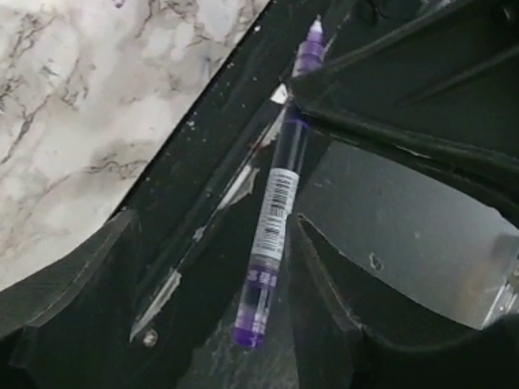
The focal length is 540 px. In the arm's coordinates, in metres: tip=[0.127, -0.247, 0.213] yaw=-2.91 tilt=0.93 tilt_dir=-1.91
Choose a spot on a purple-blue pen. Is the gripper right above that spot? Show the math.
Purple-blue pen: at (267, 251)
Where the gripper would land: (21, 150)
Offset right in the picture ≈ 0.025 m
Offset up in the picture ≈ -0.014 m
Picture right, in the arm's axes = (cos(yaw), sin(yaw)) = (cos(-2.91), sin(-2.91)) = (-0.973, -0.230)
Picture up, in the arm's axes = (-sin(yaw), cos(yaw)) = (0.230, -0.973)
Move = offset right × picture right + offset up × picture up = 0.025 × (-0.973, -0.230) + (-0.014) × (0.230, -0.973) = (-0.028, 0.008) m
Target = tip + move = (0.127, -0.247) + (-0.028, 0.008) = (0.099, -0.239) m
Length of the move = √((-0.028)² + 0.008²) = 0.029 m
Lined up (within 0.02 m)? 0.029 ≥ 0.02, so no
